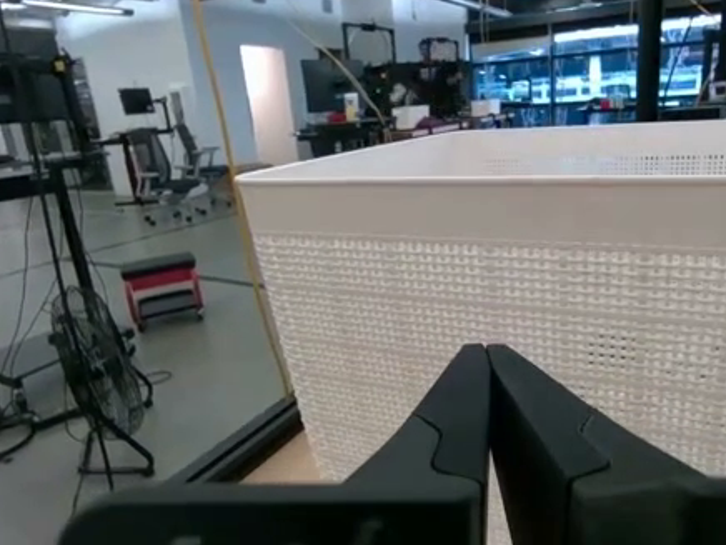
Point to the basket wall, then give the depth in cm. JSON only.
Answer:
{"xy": [645, 279], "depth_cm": 17.1}

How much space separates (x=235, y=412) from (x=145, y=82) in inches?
171.21

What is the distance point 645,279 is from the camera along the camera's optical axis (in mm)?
171

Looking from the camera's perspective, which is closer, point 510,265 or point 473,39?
point 510,265

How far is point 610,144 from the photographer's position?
0.412 m

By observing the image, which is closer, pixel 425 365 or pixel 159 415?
pixel 425 365

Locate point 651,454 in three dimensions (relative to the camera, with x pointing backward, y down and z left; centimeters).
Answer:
(-5.9, 2.1, -3.4)

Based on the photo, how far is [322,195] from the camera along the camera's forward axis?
22.5 centimetres

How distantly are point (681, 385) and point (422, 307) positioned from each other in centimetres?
10.2

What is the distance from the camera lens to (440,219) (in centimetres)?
20.2

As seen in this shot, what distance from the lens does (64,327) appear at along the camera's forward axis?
1715 mm

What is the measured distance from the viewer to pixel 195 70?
211.56 inches

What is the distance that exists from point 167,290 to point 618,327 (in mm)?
3063

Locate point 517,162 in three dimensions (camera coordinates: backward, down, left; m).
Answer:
(-0.455, -0.096, -0.134)

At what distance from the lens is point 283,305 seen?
0.262 meters

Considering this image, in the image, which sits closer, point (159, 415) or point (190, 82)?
point (159, 415)

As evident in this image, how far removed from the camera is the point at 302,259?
24.5 cm

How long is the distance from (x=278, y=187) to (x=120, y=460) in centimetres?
185.9
